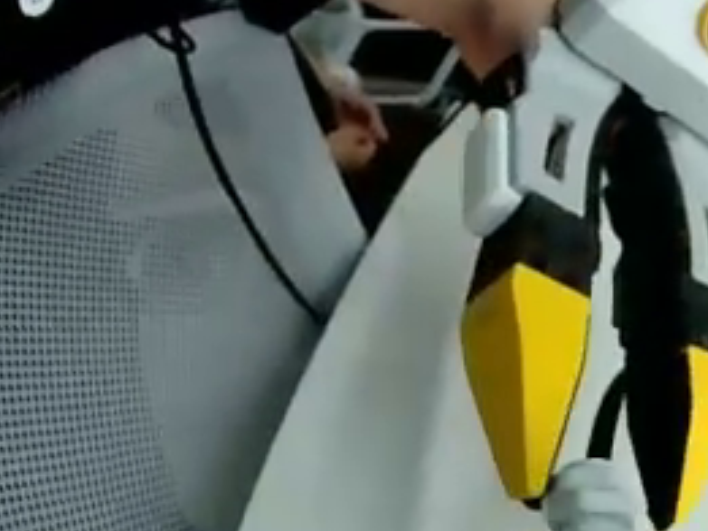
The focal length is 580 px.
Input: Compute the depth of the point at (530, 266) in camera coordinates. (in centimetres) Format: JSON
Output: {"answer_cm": 12.6}
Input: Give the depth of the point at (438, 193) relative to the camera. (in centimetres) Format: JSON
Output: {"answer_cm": 43.1}
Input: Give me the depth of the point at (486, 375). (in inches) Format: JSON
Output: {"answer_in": 5.0}
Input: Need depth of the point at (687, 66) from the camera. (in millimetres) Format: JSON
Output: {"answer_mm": 140}
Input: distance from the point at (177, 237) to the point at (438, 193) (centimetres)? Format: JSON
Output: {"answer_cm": 23.3}
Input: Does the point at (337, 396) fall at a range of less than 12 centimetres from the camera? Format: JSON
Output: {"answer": false}
